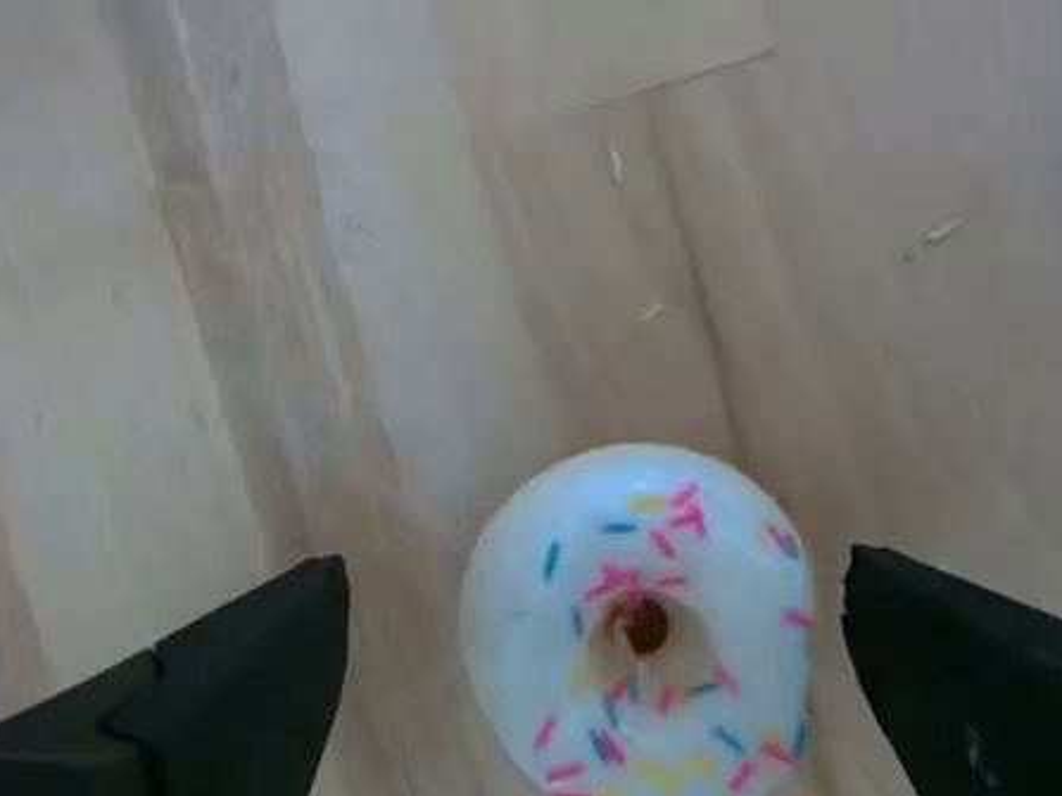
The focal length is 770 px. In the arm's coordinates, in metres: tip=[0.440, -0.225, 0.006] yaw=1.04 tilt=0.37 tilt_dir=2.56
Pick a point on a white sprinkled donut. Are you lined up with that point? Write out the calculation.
White sprinkled donut: at (649, 635)
Going straight down, the gripper lands at: (590, 569)
Gap right in the picture ≈ 0.008 m
Gap up in the picture ≈ -0.008 m
Picture right, in the arm's axes = (cos(yaw), sin(yaw)) = (cos(1.04), sin(1.04)) = (0.506, 0.862)
Picture up, in the arm's axes = (-sin(yaw), cos(yaw)) = (-0.862, 0.506)
Move = gap right · picture right + gap up · picture up = 0.008 · (0.506, 0.862) + (-0.008) · (-0.862, 0.506) = (0.011, 0.003) m
Target = tip + move = (0.440, -0.225) + (0.011, 0.003) = (0.451, -0.222) m
Length of the move = √(0.011² + 0.003²) = 0.011 m
Lined up (within 0.02 m)? 0.011 < 0.02, so yes
